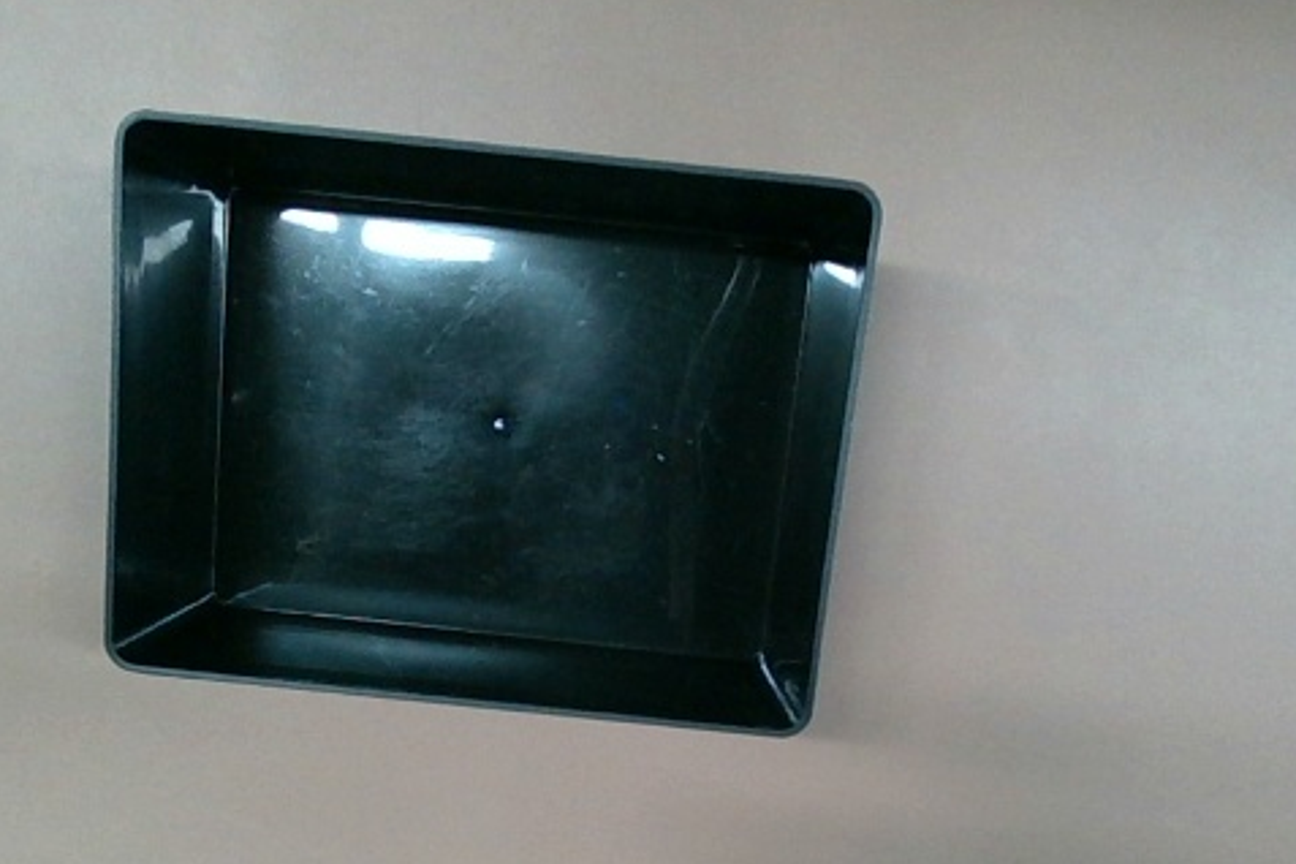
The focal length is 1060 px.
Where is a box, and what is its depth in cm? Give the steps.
Position in the image: (172, 381)
Edges: (111, 389), (844, 461)
Apparent span = √((844 - 111)² + (461 - 389)²) = 737 px
Actual span ≈ 33.3 cm
Distance from the camera = focal length × actual span / apparent span = 1060 × 33.3 / 737 = 47.9 cm
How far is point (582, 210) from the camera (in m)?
0.518
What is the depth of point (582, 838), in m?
0.584
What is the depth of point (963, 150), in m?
0.528
